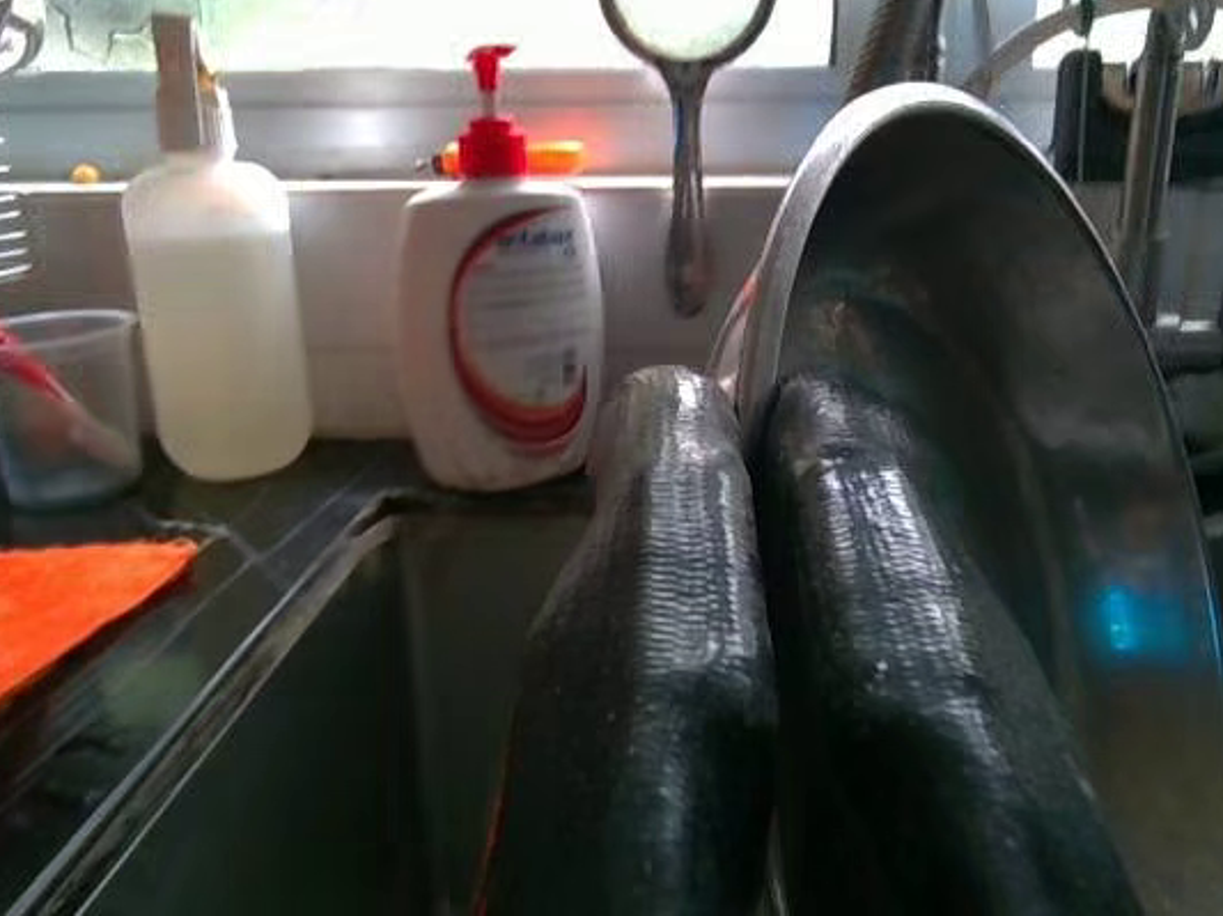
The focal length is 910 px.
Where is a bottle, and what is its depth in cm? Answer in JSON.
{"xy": [203, 214], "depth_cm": 40.2}
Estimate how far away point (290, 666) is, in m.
0.305
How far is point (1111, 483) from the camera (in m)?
0.227
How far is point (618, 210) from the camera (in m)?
0.447
